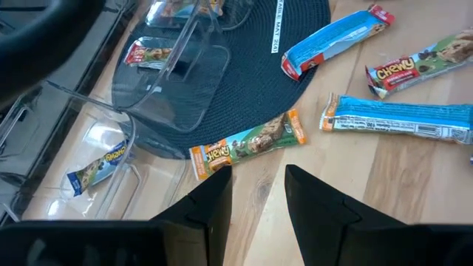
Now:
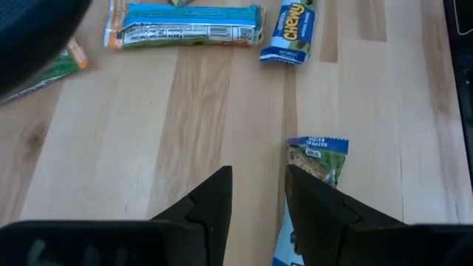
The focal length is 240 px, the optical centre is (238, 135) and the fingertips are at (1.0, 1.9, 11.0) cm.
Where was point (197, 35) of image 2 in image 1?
[404, 131]
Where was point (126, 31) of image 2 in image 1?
[336, 118]
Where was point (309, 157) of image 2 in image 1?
out of view
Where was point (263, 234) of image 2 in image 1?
out of view
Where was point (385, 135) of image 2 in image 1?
out of view
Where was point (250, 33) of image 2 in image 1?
[463, 135]
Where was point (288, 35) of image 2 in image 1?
out of view
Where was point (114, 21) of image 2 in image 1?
[328, 109]
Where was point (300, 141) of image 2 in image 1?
out of view
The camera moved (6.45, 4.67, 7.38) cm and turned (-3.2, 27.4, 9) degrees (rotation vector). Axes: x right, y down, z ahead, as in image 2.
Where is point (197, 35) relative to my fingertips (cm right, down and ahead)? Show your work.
Same point in image 1: (404, 131)
Lens distortion: small
Corrected for the turn = (404, 131) rotated by (3.2, -27.4, -9) degrees = (266, 106)
Shift in y = 106 − 35 = 71 px
Pixels from centre = 106 − 135 = -29 px
Depth = (focal length × move down − pixels from centre × move ahead) ÷ shift = (240 × 4.67 − (-29) × 7.38) ÷ 71 = (1120.8 − (-214.02)) ÷ 71 = 1334.82 ÷ 71 = 18.8 cm
Right of the camera = (x − centre x) × depth ÷ focal length = (197 − 238) × 18.8 ÷ 240 = -3.2 cm
Down from the camera = (y − centre y) × depth ÷ focal length = (35 − 135) × 18.8 ÷ 240 = -7.8 cm
From the fingertips = (right, down, depth) − fingertips = (-3.2, -7.8, 18.8) − (1.0, 1.9, 11.0) = (-4.2, -9.7, 7.8) cm
Would closing now pinch that exact spot? no
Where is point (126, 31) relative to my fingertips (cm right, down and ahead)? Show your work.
Same point in image 1: (336, 118)
Lens distortion: small
Corrected for the turn = (336, 118) rotated by (3.2, -27.4, -9) degrees = (212, 100)
Shift in x = 212 − 126 = 86 px
Pixels from centre = 212 − 238 = -26 px
Depth = (focal length × move right − pixels from centre × move ahead) ÷ shift = (240 × 6.45 − (-26) × 7.38) ÷ 86 = (1548 − (-191.88)) ÷ 86 = 1739.88 ÷ 86 = 20.2 cm
Right of the camera ≈ -9.5 cm
Down from the camera ≈ -8.9 cm
From the fingertips = (right, down, depth) − fingertips = (-9.5, -8.9, 20.2) − (1.0, 1.9, 11.0) = (-10.5, -10.8, 9.2) cm
Would closing now pinch that exact spot? no
